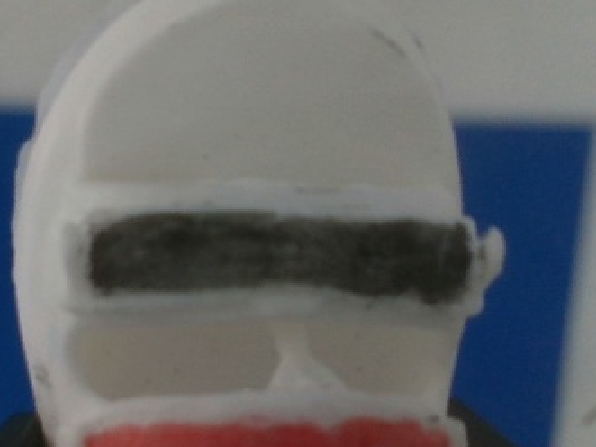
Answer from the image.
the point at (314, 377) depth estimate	0.091 meters
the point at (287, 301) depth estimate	0.090 meters
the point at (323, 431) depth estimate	0.087 meters
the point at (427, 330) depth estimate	0.178 meters
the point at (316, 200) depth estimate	0.093 meters
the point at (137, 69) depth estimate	0.094 meters
